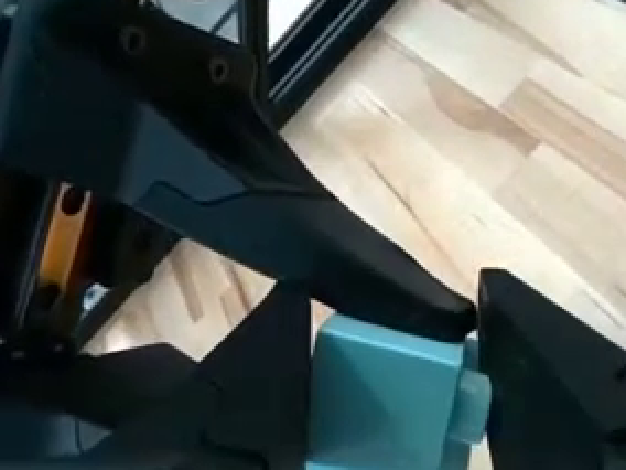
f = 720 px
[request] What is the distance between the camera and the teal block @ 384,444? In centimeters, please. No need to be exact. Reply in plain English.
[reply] About 9 cm.
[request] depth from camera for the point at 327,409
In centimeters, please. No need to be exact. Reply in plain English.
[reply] That's 9 cm.
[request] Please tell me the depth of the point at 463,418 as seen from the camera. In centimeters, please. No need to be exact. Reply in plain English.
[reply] It's about 9 cm away.
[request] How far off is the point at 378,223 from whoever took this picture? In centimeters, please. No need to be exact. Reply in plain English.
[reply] The camera is 47 cm from the point at 378,223.
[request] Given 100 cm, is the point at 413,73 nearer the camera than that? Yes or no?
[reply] Yes
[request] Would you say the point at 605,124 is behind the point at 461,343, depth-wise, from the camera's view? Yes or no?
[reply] Yes
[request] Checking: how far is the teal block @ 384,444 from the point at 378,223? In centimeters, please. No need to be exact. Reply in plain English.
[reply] Best guess: 38 cm.
